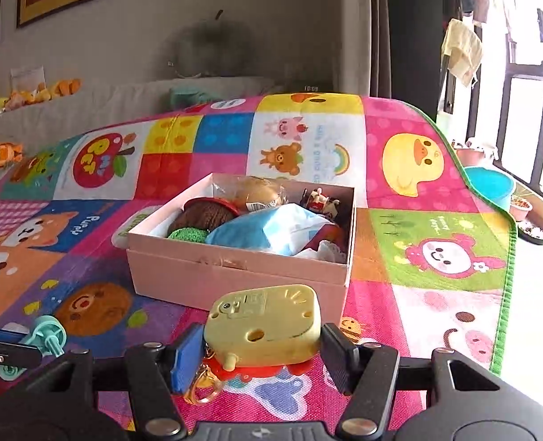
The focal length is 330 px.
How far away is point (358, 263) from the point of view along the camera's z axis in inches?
14.54

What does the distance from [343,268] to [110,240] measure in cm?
31.9

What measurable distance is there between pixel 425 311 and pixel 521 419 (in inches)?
10.65

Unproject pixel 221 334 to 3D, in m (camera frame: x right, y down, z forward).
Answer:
(-0.019, 0.043, 0.121)

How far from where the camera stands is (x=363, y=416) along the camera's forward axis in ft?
0.19

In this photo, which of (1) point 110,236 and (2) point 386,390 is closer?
(2) point 386,390

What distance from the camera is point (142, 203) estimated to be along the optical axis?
0.53m

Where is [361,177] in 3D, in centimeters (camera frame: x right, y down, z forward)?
(15.1, -7.3, 54.2)

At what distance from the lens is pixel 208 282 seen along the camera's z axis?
0.899ft

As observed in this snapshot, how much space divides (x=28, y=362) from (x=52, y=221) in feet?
1.24

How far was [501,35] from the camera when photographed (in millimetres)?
2176

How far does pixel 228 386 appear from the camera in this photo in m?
0.21

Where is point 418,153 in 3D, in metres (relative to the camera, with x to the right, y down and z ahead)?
(0.258, -0.122, 0.540)

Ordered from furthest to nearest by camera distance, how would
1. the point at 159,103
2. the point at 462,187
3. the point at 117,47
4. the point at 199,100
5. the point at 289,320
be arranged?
the point at 117,47
the point at 159,103
the point at 199,100
the point at 462,187
the point at 289,320

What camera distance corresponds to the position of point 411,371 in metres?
0.08

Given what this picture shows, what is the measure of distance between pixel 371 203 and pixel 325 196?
137mm

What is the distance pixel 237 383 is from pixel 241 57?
1.26 m

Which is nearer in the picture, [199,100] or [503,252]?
[503,252]

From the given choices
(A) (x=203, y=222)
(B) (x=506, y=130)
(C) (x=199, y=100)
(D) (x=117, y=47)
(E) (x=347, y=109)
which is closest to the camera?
(A) (x=203, y=222)

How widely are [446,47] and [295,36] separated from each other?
2.230 ft

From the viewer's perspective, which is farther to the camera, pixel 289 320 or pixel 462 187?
pixel 462 187

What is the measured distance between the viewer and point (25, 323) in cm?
25.1

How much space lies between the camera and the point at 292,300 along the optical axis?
13.1 centimetres
